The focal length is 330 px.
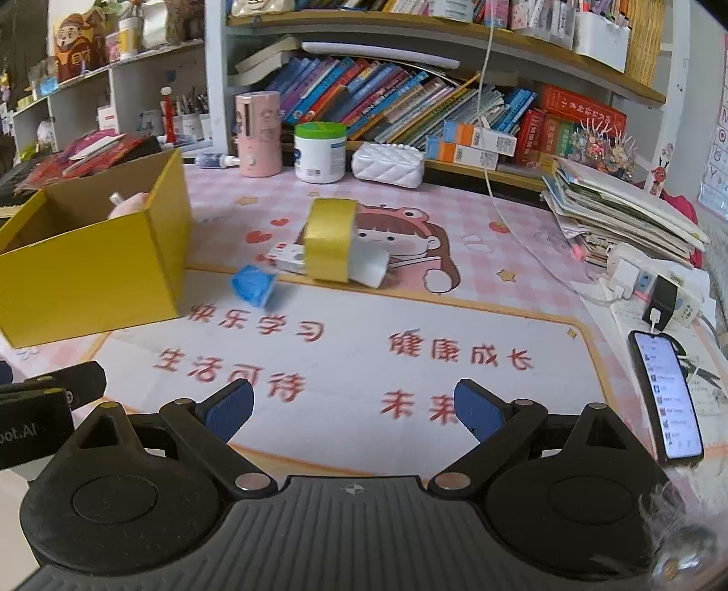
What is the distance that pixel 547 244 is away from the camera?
18.52 inches

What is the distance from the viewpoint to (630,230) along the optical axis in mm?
373

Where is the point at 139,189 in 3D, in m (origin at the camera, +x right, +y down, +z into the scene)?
(-0.296, -0.157, 0.390)

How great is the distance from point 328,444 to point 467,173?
57.4cm

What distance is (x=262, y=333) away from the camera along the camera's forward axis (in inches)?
11.87

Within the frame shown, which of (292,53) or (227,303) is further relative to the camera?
(292,53)

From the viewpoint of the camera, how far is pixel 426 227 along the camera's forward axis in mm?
473

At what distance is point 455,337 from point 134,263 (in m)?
0.302

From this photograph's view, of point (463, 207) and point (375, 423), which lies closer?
point (375, 423)

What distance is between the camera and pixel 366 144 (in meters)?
0.589

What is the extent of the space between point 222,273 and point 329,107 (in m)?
0.482

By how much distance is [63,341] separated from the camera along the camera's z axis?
0.266 metres

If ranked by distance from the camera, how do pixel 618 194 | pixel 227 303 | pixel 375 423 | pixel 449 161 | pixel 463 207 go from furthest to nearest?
1. pixel 449 161
2. pixel 463 207
3. pixel 618 194
4. pixel 227 303
5. pixel 375 423

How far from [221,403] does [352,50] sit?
685 millimetres

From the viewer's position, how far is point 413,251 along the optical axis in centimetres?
42.2

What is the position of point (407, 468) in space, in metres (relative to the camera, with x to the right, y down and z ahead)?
(0.038, 0.114, 0.212)

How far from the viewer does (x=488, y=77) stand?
55.2cm

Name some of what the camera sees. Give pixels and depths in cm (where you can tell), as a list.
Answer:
- yellow cardboard box (90, 268): 23.7 cm
- small white carton (287, 256): 36.6 cm
- pink printed mat (409, 318): 32.6 cm
- blue crumpled packet (251, 285): 32.1 cm
- lit phone (665, 395)
- white quilted pouch (389, 163): 54.9 cm
